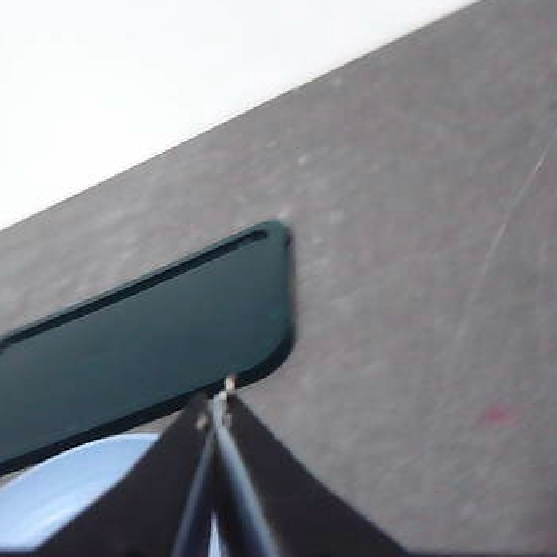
**Please estimate the fingertips' distance from the flat black tray at (124, 354). [m] Use a full sentence.**
From the end effector fingertips to the flat black tray at (124, 354) it is 0.348 metres.

